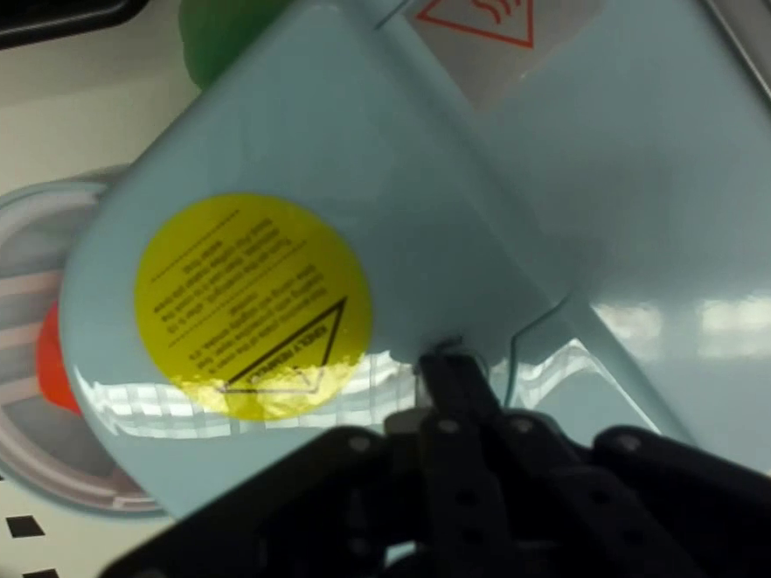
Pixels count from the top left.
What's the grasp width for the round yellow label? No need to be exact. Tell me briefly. Somewhere near 6 cm.
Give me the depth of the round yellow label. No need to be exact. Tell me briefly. Depth: 17 cm.
